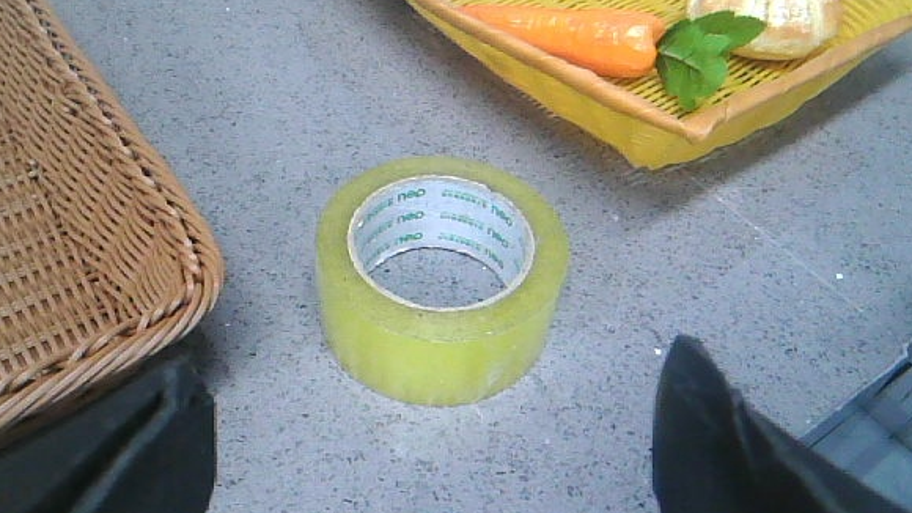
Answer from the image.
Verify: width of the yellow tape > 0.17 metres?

no

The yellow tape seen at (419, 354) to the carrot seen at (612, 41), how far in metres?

0.254 metres

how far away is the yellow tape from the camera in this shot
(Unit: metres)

Looks like 0.306 metres.

